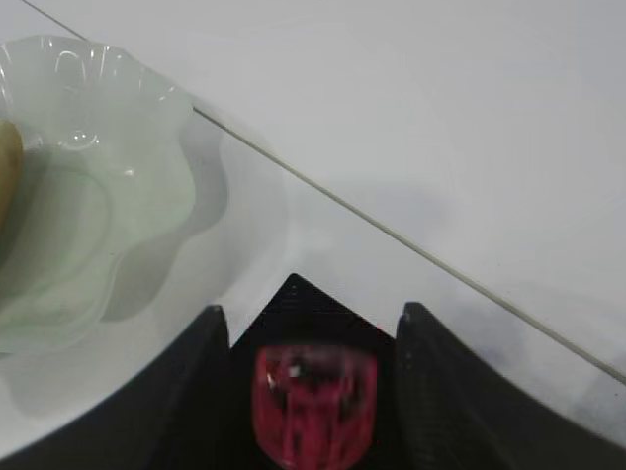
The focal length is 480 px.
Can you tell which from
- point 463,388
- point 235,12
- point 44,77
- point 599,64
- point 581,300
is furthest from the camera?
point 235,12

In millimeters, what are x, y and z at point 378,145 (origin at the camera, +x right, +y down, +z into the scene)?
(44, -60, 327)

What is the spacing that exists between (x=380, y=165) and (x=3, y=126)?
230 millimetres

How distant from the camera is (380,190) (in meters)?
0.308

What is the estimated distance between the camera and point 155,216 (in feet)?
0.931

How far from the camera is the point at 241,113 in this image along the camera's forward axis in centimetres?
34.7

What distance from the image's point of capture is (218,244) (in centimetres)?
29.1

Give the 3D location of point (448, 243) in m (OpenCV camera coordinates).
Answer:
(0.080, 0.005, 0.287)

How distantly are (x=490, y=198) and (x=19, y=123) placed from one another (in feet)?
1.013

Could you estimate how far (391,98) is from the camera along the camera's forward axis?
0.350m

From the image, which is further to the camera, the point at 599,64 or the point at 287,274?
the point at 599,64

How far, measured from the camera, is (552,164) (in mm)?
314

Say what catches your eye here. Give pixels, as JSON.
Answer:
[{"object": "red pencil sharpener", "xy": [313, 399]}]

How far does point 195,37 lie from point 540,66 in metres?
0.270

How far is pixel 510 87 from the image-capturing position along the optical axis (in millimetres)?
350

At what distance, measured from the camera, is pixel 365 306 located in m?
0.268

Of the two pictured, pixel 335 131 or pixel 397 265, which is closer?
pixel 397 265

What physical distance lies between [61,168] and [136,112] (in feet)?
0.222
